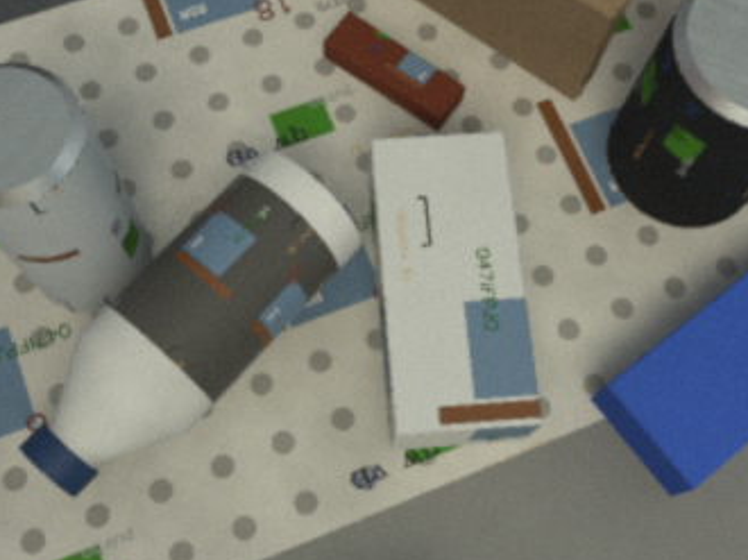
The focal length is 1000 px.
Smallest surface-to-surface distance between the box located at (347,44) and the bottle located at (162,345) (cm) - 7.2 centimeters
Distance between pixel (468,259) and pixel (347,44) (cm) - 13.1 centimeters
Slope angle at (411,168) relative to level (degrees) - 0°
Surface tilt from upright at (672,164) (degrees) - 0°
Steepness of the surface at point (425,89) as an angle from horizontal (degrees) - 1°
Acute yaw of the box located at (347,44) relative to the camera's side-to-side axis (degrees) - 36°
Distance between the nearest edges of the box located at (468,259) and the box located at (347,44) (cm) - 2.1 centimeters
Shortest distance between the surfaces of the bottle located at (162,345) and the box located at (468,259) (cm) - 0.7 centimeters
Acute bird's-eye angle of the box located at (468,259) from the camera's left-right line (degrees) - 86°
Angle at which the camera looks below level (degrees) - 72°
